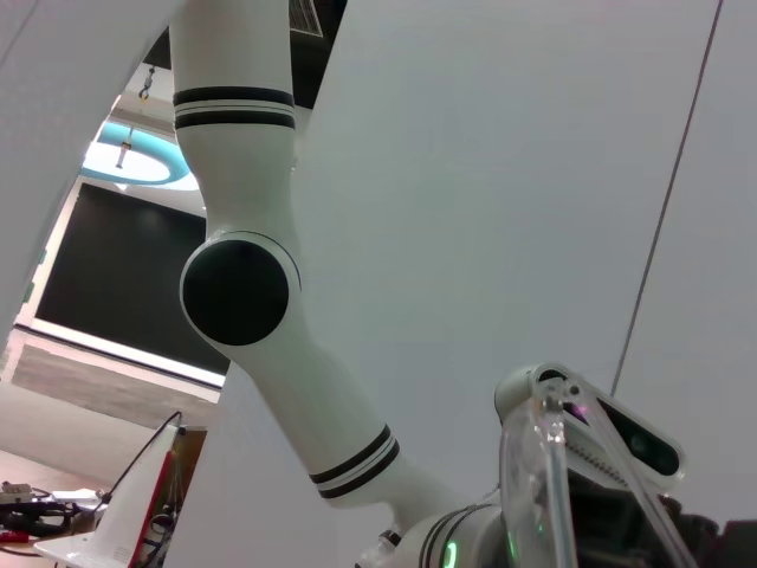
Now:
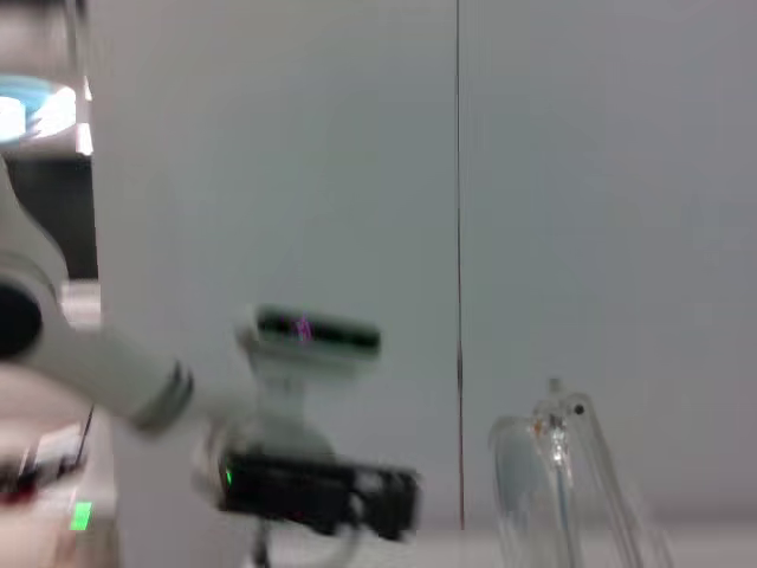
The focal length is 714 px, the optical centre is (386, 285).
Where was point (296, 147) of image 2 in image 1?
[466, 279]
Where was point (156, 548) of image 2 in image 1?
out of view
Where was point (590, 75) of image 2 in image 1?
out of view
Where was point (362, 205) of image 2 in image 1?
[511, 354]
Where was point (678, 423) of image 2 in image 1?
out of view
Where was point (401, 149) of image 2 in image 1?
[567, 314]
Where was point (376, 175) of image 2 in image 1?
[535, 331]
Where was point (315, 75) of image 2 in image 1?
[506, 221]
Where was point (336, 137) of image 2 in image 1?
[507, 283]
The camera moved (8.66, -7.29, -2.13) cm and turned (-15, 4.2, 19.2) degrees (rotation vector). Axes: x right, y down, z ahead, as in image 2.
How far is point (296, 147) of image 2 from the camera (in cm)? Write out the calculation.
In image 1: (466, 279)
Lens distortion: small
Corrected for the turn = (466, 279) rotated by (15, -4.2, -19.2) degrees = (378, 73)
Disparity in x = 378 - 296 = 82 px
Pixels from centre = 378 - 386 = -8 px
Depth = (focal length · move right - pixels from centre · move ahead) / disparity = (714 · 8.66 - (-8) · (-2.13)) / 82 = (6183.24 - 17.04) / 82 = 6166.2 / 82 = 75.2 cm
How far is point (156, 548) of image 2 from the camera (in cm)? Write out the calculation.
In image 1: out of view, so can't triangulate
Estimated depth ≈ 82.2 cm
